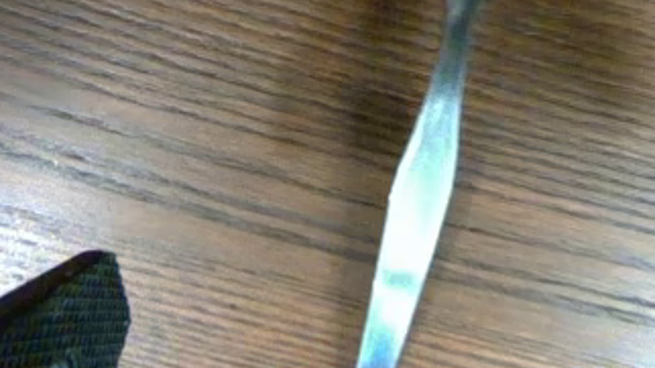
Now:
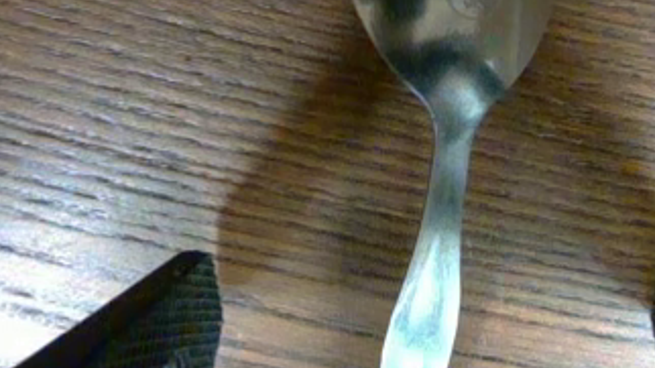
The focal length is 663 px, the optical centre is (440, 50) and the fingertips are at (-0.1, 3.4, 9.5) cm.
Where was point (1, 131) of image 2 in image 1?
[72, 10]
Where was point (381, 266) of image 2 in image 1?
[386, 142]
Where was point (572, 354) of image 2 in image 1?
[545, 228]
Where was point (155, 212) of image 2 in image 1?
[199, 88]
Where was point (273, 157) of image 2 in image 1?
[305, 43]
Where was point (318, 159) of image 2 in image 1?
[342, 46]
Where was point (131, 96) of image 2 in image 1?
out of view
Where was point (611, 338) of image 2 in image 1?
[578, 215]
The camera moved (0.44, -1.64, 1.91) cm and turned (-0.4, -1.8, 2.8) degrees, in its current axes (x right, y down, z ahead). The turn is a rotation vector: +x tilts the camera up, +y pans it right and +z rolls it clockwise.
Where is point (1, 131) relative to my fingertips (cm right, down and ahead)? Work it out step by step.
Same point in image 1: (72, 10)
Lens distortion: small
Corrected for the turn = (72, 10) rotated by (0.4, 1.8, -2.8) degrees = (97, 23)
Disparity in y = 23 − 131 = -108 px
Pixels from centre = 23 − 50 = -27 px
Depth = (focal length × move down − pixels from centre × move ahead) / disparity = (663 × (-1.64) − (-27) × 1.91) / (-108) = (-1087.32 − (-51.57)) / (-108) = -1035.75 / (-108) = 9.6 cm
Right of the camera = (x − centre x) × depth / focal length = (1 − 440) × 9.6 / 663 = -6.4 cm
Down from the camera = (y − centre y) × depth / focal length = (131 − 50) × 9.6 / 663 = 1.2 cm
Offset = (right, down, depth) − fingertips = (-6.4, 1.2, 9.6) − (-0.1, 3.4, 9.5) = (-6.3, -2.2, 0.1) cm
Between the fingers? no
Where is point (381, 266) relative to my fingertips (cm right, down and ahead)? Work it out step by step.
Same point in image 1: (386, 142)
Lens distortion: small
Corrected for the turn = (386, 142) rotated by (0.4, 1.8, -2.8) degrees = (411, 139)
Disparity in y = 139 − 266 = -127 px
Pixels from centre = 139 − 50 = 89 px
Depth = (focal length × move down − pixels from centre × move ahead) / disparity = (663 × (-1.64) − 89 × 1.91) / (-127) = (-1087.32 − 169.99) / (-127) = -1257.31 / (-127) = 9.9 cm
Right of the camera = (x − centre x) × depth / focal length = (381 − 440) × 9.9 / 663 = -0.9 cm
Down from the camera = (y − centre y) × depth / focal length = (266 − 50) × 9.9 / 663 = 3.2 cm
Offset = (right, down, depth) − fingertips = (-0.9, 3.2, 9.9) − (-0.1, 3.4, 9.5) = (-0.8, -0.2, 0.4) cm
Between the fingers? yes
